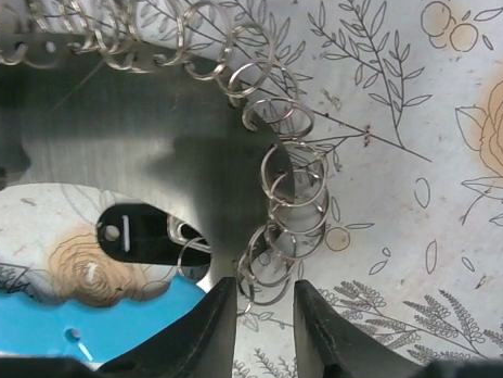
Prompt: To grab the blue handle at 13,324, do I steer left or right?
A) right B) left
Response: B)

